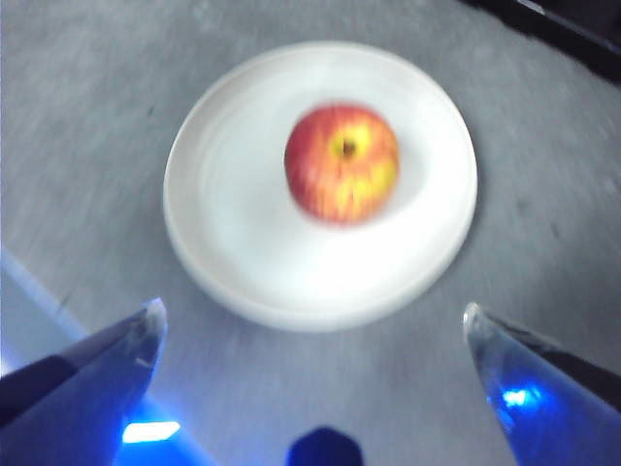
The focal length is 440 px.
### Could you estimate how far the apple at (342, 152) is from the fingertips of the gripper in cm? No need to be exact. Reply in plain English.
Estimated at 13 cm.

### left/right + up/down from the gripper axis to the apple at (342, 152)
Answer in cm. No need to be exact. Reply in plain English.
It's 1 cm right and 3 cm up.

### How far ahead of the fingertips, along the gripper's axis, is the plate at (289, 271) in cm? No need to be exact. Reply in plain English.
15 cm more.

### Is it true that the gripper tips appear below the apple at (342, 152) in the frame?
Yes.

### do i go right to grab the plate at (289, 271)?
No.

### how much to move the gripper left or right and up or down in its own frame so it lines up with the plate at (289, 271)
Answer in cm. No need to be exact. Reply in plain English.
It's 2 cm left and 6 cm down.

